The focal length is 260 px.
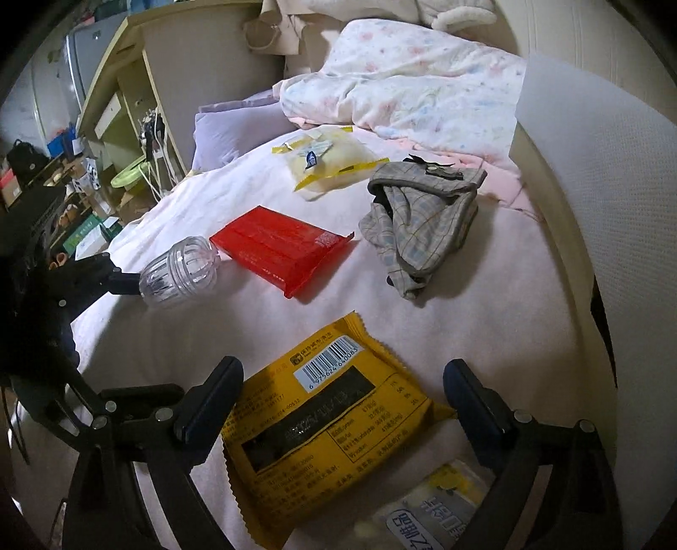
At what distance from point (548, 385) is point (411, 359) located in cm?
7.9

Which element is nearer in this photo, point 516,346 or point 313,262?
point 516,346

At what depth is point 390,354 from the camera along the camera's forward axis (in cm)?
11.7

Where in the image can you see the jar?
(180, 271)

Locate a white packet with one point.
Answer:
(440, 512)

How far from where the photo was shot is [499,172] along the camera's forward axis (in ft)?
0.660

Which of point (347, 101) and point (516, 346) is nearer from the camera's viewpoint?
point (516, 346)

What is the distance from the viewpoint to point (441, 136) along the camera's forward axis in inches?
9.20

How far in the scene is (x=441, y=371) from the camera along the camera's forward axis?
114 millimetres

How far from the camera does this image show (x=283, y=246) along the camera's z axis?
0.170 meters

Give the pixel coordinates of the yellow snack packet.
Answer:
(330,423)

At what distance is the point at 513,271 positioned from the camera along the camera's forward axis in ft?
0.480

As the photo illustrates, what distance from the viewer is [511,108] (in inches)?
8.05

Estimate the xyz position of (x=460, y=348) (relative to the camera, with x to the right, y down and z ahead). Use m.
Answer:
(0.060, 0.030, 0.120)

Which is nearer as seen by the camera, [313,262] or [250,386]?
[250,386]

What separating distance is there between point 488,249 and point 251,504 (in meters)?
0.198

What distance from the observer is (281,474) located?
0.079 m

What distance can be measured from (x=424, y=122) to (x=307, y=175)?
15.5cm

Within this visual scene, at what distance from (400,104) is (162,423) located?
363mm

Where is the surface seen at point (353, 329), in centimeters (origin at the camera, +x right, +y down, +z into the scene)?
(0.6, 2.0, 12.7)
